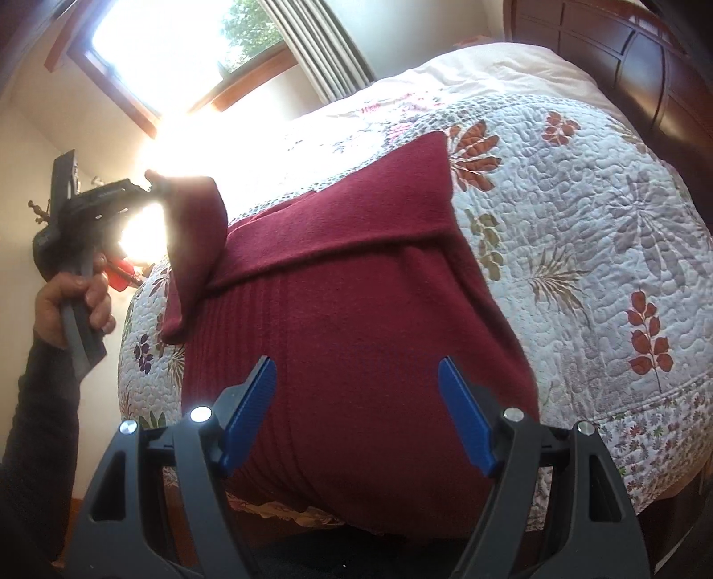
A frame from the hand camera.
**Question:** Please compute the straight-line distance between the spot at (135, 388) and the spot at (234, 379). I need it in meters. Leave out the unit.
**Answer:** 0.373

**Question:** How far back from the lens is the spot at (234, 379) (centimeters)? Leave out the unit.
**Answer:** 29.6

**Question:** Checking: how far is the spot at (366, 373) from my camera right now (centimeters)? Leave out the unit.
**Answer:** 24.9

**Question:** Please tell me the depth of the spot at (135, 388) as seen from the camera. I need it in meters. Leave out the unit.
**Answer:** 0.419

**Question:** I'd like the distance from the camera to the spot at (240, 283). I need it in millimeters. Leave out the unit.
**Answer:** 358

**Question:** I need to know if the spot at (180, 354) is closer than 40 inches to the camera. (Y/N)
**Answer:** Y

